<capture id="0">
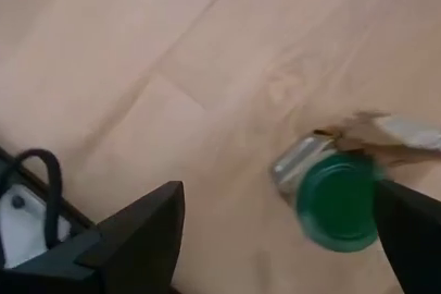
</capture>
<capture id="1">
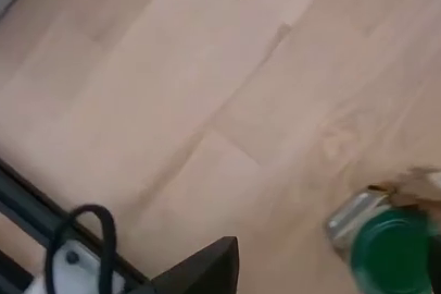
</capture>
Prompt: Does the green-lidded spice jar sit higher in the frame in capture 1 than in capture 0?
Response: No.

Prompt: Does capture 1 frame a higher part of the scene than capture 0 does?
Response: Yes.

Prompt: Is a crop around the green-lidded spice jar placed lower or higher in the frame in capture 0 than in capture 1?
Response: Higher.

